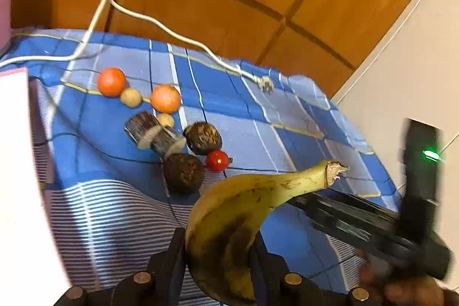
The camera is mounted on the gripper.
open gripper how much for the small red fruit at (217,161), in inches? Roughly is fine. Around 1 in across.
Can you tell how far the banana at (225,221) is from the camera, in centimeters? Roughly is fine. Looks like 9 cm.
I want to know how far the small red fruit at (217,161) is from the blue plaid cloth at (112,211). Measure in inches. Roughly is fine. My estimate is 5 in.
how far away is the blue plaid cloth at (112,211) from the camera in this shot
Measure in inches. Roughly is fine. Close to 6 in.
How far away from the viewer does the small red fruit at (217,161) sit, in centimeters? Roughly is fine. Approximately 25 cm.
